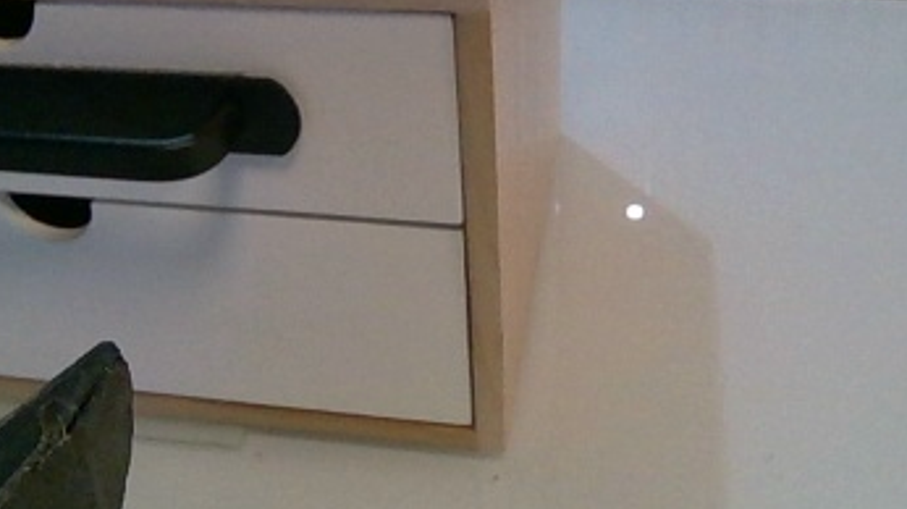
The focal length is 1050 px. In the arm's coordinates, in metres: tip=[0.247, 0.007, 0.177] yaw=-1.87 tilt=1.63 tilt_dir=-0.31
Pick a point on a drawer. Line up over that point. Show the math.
Drawer: at (342, 72)
Where the gripper would land: below the picture
Error right in the picture ≈ -0.051 m
Error up in the picture ≈ 0.234 m
Picture right, in the arm's axes = (cos(yaw), sin(yaw)) = (cos(-1.87), sin(-1.87)) = (-0.295, -0.956)
Picture up, in the arm's axes = (-sin(yaw), cos(yaw)) = (0.956, -0.295)
Move = error right * picture right + error up * picture up = -0.051 * (-0.295, -0.956) + 0.234 * (0.956, -0.295) = (0.239, -0.020) m
Goal = tip + move = (0.247, 0.007) + (0.239, -0.020) = (0.486, -0.013) m
Distance to move = sqrt(0.239^2 + (-0.020)^2) = 0.240 m
Already lined up (within 0.02 m)? 0.240 >= 0.02, so no
